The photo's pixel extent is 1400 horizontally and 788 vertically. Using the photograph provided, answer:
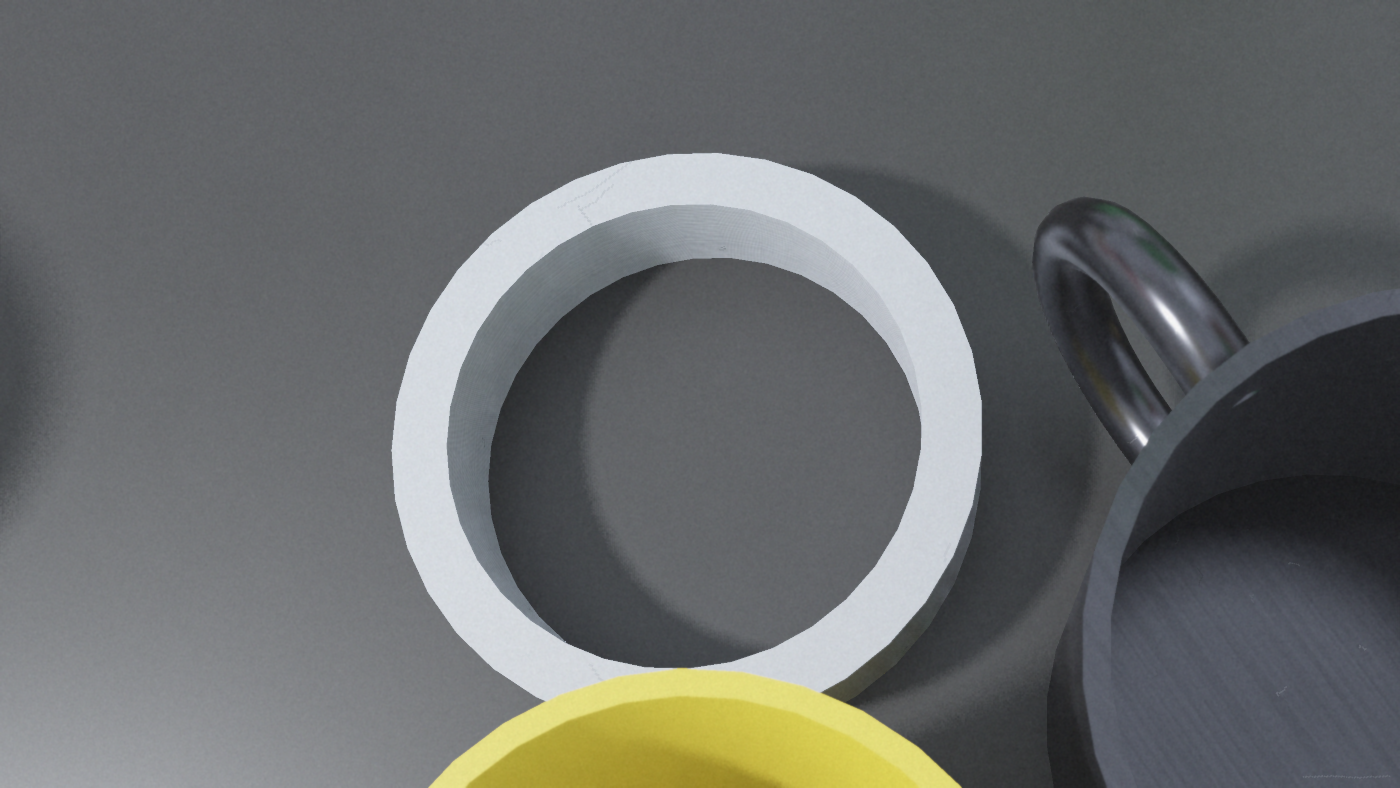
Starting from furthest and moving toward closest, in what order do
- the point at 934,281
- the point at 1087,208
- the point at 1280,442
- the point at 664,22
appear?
the point at 664,22
the point at 934,281
the point at 1280,442
the point at 1087,208

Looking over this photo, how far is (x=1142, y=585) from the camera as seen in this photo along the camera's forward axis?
255 mm

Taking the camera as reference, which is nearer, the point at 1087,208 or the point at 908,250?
the point at 1087,208

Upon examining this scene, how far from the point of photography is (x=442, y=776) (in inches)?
7.06

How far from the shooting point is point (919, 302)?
0.254 meters

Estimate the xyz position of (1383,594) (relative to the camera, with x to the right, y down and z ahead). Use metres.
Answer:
(0.106, 0.031, 0.249)

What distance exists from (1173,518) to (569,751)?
0.117 meters

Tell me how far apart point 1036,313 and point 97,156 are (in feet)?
0.597

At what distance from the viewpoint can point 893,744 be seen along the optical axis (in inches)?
6.79

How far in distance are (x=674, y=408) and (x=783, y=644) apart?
0.181ft

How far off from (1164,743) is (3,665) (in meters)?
0.199

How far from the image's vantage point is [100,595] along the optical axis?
0.942 ft

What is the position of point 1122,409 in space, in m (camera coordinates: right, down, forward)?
(0.064, 0.002, 0.243)

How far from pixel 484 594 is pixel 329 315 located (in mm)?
73

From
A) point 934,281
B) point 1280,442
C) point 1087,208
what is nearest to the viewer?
point 1087,208

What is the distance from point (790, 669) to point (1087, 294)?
0.070 metres

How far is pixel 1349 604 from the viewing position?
250 mm

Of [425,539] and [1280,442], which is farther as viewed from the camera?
[425,539]

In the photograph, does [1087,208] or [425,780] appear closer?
[1087,208]

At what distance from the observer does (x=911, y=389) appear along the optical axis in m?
0.274

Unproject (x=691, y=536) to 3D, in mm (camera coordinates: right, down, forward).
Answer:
(-1, 24, 273)

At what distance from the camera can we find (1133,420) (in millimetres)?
243

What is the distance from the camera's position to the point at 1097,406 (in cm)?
24.6
